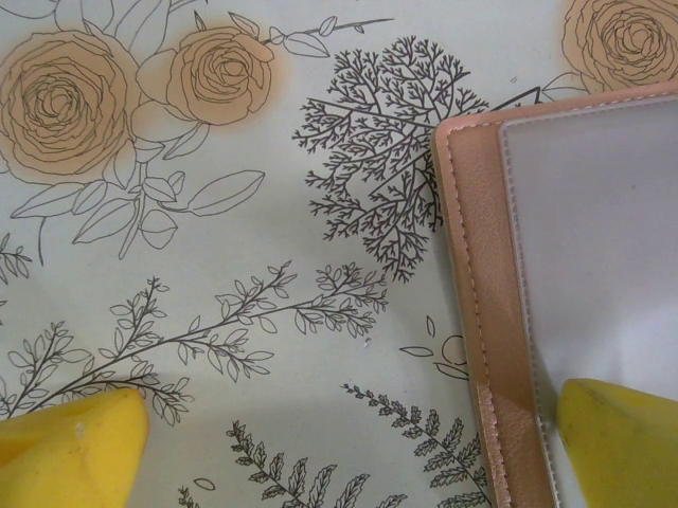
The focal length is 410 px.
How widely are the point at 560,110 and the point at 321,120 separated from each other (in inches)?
2.27

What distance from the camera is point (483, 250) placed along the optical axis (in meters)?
0.10

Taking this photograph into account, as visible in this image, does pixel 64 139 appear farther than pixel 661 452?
Yes

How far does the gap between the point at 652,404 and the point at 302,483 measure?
7.5 cm

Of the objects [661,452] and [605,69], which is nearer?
[661,452]

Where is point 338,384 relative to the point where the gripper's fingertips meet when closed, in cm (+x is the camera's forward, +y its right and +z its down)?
(0.5, -0.3, -0.3)

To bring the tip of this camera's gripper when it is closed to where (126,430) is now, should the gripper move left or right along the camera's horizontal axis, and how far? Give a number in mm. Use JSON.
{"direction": "left", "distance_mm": 49}

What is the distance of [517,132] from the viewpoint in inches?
3.84

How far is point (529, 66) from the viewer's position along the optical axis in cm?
10.3

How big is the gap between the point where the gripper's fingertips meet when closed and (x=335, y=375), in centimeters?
0.8

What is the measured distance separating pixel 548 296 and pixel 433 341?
0.03 metres

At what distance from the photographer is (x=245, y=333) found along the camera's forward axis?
10.0cm

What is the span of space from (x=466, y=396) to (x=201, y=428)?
6.4 cm

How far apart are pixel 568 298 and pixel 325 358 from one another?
0.196 ft

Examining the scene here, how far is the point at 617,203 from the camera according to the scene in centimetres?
9.6

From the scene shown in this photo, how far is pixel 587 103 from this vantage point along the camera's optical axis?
0.322 ft

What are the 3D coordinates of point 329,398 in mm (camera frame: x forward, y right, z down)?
(98, -3, 34)

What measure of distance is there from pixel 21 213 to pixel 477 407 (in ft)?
0.40

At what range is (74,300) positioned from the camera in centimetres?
10.1

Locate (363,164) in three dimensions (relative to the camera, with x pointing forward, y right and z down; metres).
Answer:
(0.102, 0.005, -0.022)

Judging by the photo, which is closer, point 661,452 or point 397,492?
point 661,452

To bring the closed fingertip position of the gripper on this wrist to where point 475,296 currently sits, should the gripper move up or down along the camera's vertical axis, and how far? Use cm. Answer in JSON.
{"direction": "up", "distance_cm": 2.5}

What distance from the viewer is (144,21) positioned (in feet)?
0.35

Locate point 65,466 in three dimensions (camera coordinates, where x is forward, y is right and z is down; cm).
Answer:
(7.1, -4.8, 3.7)

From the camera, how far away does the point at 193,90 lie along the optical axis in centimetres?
10.4
